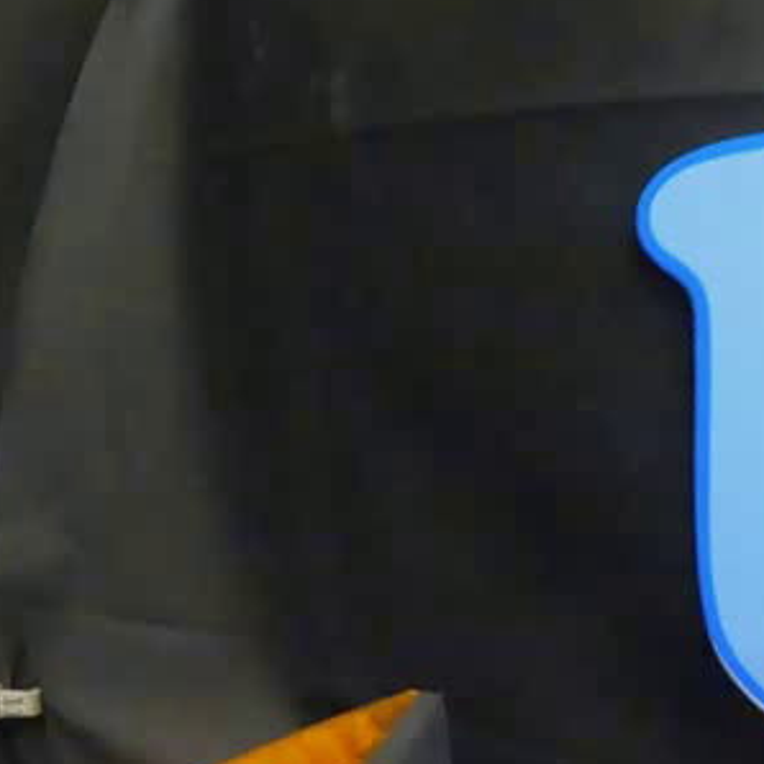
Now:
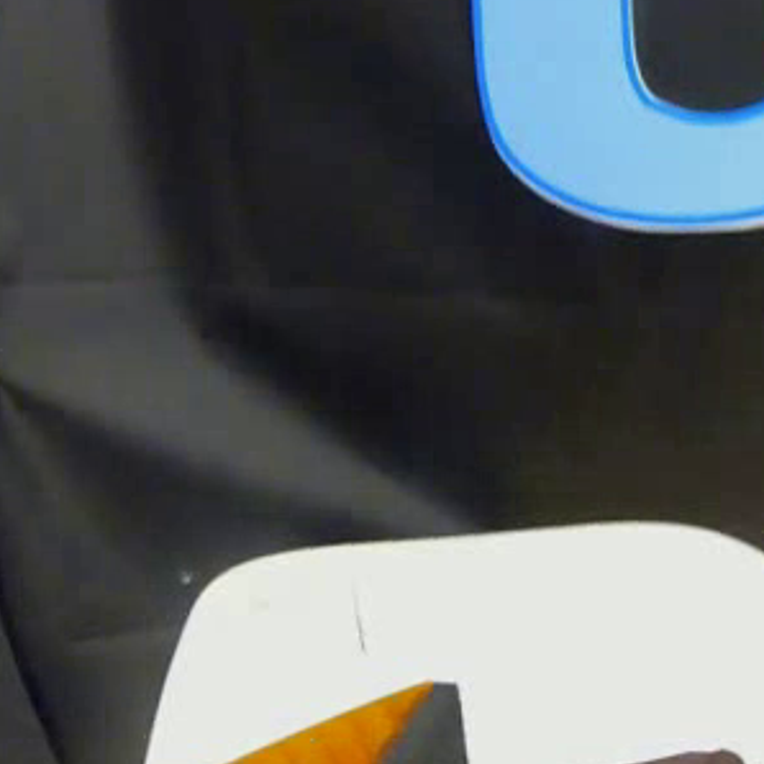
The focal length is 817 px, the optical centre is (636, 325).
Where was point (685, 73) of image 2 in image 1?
out of view
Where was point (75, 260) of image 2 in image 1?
[131, 605]
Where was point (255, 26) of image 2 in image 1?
[363, 360]
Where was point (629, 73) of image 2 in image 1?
out of view
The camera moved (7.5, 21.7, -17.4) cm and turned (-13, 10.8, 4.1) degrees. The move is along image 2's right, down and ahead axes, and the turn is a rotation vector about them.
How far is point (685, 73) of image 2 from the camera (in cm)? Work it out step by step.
Match in image 1: out of view, so can't triangulate
Estimated depth: about 49.3 cm
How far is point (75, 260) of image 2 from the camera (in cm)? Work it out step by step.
Match in image 1: (131, 605)
Lens distortion: too large to triangulate
Estimated depth: about 61.3 cm
